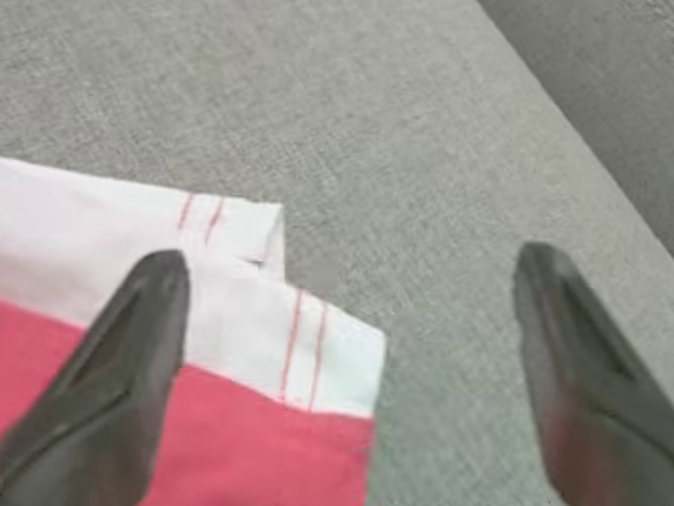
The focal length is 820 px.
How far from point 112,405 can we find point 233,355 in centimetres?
5.8

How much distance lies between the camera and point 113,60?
6.99 inches

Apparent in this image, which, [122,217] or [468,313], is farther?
[468,313]

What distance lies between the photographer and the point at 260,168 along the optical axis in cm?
18.1

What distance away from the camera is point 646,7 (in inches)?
13.24

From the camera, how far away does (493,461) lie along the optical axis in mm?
174

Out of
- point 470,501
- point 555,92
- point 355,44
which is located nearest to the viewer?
point 470,501

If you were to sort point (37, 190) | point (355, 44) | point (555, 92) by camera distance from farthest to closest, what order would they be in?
point (555, 92) → point (355, 44) → point (37, 190)

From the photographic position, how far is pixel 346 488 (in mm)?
138

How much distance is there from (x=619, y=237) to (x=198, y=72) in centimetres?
12.5

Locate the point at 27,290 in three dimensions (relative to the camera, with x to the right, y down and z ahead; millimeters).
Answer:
(-49, 6, 130)

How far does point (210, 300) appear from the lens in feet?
0.468

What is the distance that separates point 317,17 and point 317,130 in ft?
0.119

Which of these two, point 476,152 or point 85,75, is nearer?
point 85,75

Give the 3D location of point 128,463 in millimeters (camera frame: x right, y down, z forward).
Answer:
(-21, 22, 85)

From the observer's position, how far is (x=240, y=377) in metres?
0.140

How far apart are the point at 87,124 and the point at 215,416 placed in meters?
0.071

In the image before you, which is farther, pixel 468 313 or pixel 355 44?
pixel 355 44

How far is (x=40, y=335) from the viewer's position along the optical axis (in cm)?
12.8

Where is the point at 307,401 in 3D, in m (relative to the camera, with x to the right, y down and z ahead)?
(-0.005, 0.026, 0.143)

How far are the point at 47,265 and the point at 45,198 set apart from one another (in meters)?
0.012

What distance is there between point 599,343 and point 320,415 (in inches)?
2.49

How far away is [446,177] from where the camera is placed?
0.205m
